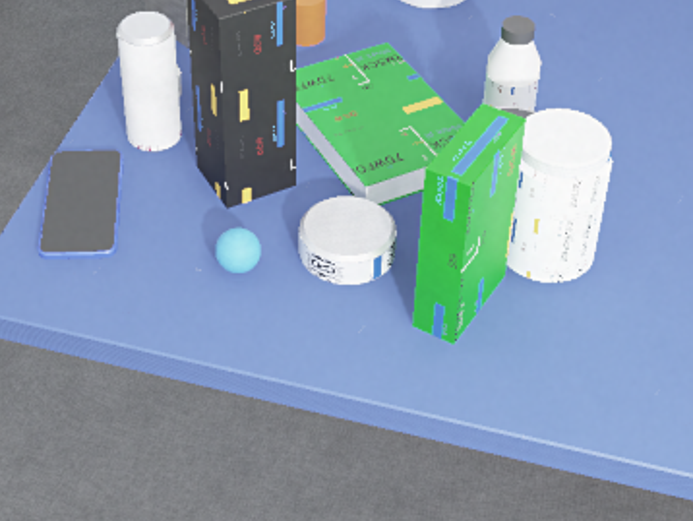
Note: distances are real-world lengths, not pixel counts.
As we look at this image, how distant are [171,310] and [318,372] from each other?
14.3 centimetres

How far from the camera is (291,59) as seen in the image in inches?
47.24

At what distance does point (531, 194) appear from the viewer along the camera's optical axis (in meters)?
1.156

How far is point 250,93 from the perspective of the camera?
3.944ft

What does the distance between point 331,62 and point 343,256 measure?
0.944ft

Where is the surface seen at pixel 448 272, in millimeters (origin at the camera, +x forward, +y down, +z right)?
(1115, 9, 81)

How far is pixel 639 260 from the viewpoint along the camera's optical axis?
4.085ft

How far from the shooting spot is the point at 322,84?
1.372m

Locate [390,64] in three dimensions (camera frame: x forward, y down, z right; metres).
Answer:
(1.397, -0.198, 0.044)

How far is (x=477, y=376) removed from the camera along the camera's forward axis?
1.142 m

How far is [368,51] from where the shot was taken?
4.638 ft

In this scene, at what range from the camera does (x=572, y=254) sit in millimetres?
1194

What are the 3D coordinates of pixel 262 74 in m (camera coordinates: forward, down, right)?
(1.194, -0.161, -0.073)

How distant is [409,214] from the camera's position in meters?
1.281

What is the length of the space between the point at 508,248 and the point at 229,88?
0.906 feet
